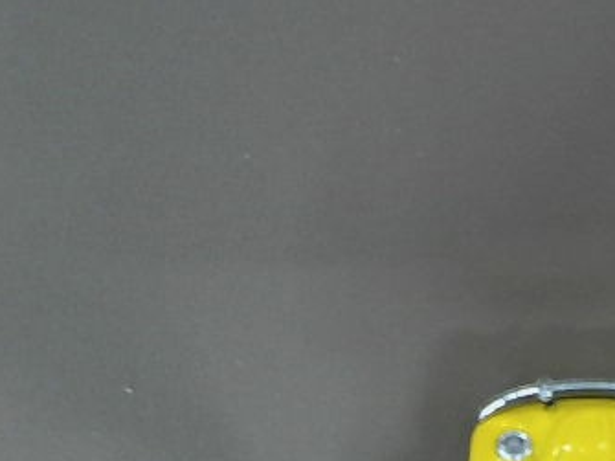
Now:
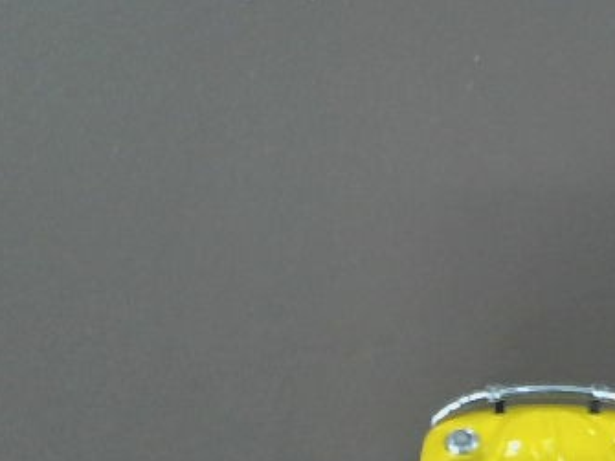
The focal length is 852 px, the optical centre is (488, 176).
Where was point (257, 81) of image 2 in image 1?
[404, 67]
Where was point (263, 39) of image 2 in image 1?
[408, 13]
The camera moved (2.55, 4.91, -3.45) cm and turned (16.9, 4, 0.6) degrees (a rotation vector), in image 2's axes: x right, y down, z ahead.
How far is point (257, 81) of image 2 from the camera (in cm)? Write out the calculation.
Match in image 1: (404, 67)
Lens distortion: small
Without the rotation = (404, 67) rotated by (-16.9, -4, -0.6) degrees = (342, 322)
Parallax in y = 322 - 81 = 241 px
Pixels from centre = 322 - 176 = 146 px
Depth = (focal length * move down - pixels from centre * move ahead) / parallax = (852 * 4.91 - 146 * (-3.45)) / 241 = (4183.32 - (-503.7)) / 241 = 4687.02 / 241 = 19.4 cm
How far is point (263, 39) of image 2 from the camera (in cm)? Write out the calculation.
Match in image 1: (408, 13)
Lens distortion: small
Without the rotation = (408, 13) rotated by (-16.9, -4, -0.6) degrees = (348, 268)
Parallax in y = 268 - 39 = 229 px
Pixels from centre = 268 - 176 = 92 px
Depth = (focal length * move down - pixels from centre * move ahead) / parallax = (852 * 4.91 - 92 * (-3.45)) / 229 = (4183.32 - (-317.4)) / 229 = 4500.72 / 229 = 19.7 cm
